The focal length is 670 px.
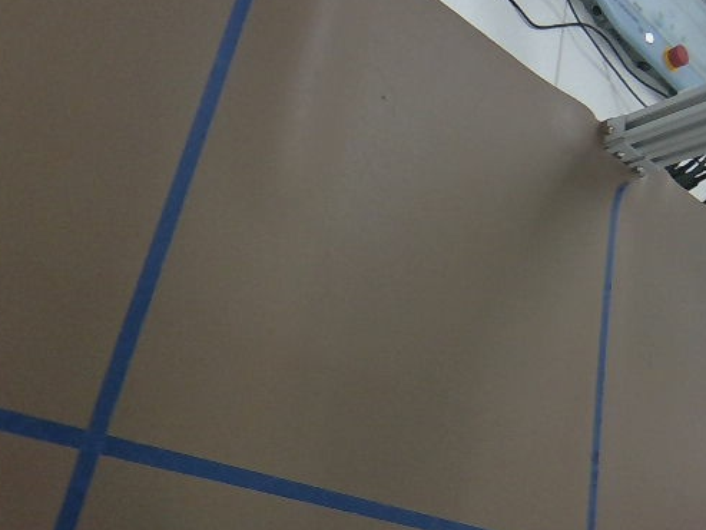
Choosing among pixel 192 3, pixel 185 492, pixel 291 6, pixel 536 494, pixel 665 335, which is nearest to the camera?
pixel 185 492

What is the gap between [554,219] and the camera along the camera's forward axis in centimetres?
58.4

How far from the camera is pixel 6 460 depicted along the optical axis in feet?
1.049

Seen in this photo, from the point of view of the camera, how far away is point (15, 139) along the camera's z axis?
13.68 inches

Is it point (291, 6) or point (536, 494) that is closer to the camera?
point (291, 6)

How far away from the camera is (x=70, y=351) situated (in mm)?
344

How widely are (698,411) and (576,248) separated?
22.7 cm

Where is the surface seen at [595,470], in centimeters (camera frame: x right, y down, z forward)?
(20.4, 17.3, 55.5)

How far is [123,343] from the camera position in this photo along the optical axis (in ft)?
1.180

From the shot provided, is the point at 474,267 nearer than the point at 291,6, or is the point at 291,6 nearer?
the point at 291,6

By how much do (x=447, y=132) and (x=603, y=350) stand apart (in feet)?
0.798

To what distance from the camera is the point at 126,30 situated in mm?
392

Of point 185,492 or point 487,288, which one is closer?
point 185,492

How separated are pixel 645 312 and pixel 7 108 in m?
0.559

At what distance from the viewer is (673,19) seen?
0.943 metres

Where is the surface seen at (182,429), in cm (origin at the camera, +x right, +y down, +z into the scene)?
(-9.4, 9.0, 36.9)

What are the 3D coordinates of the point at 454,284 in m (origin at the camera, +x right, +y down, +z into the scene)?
(0.077, 0.015, 0.503)

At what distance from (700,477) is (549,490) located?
224 millimetres

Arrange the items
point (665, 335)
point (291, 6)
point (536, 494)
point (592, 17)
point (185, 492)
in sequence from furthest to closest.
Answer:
point (592, 17), point (665, 335), point (536, 494), point (291, 6), point (185, 492)

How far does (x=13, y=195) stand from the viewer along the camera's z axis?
13.47 inches

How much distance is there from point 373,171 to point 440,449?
0.665ft

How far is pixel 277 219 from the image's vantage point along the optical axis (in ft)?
1.398

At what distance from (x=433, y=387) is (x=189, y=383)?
0.179 m
